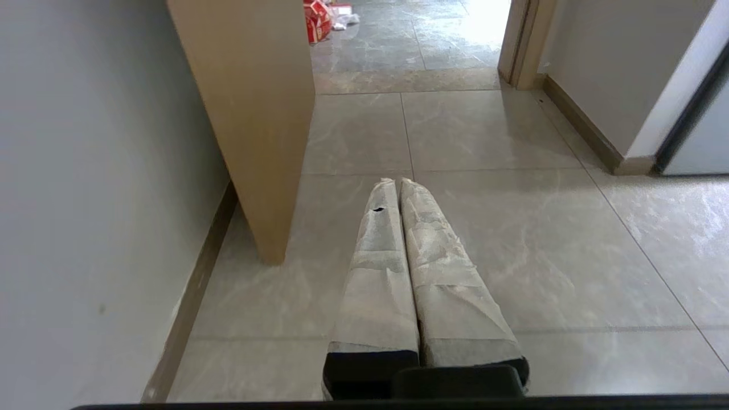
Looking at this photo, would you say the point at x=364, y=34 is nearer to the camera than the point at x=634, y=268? Nope
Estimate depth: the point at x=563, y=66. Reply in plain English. It's about 5 feet away.
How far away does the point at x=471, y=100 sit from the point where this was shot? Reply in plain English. The point at x=471, y=100 sits about 6 feet away.
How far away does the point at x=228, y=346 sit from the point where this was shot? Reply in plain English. The camera is 3 feet from the point at x=228, y=346.
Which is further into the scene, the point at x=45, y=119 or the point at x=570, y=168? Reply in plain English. The point at x=570, y=168 is farther.
